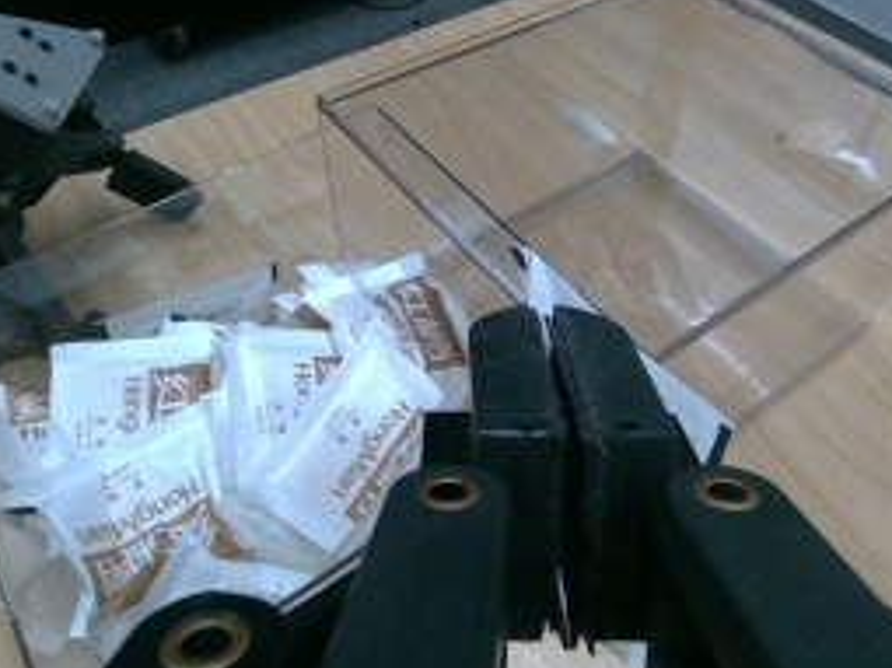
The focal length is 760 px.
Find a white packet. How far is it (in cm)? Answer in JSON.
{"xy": [323, 484], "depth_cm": 23.2}
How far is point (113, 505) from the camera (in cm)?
21.7
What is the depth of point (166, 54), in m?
1.58
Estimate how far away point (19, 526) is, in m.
0.20
